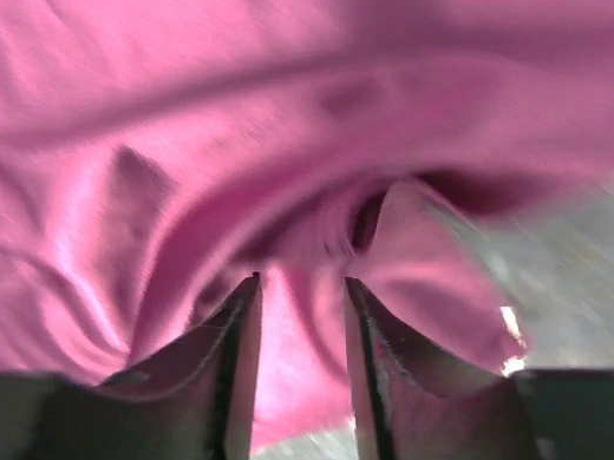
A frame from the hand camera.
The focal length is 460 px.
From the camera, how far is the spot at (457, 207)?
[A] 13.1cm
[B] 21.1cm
A

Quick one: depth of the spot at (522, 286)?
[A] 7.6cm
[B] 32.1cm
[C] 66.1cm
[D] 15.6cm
D

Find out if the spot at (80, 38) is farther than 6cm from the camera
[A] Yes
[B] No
A

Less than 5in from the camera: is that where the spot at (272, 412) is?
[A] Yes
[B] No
B

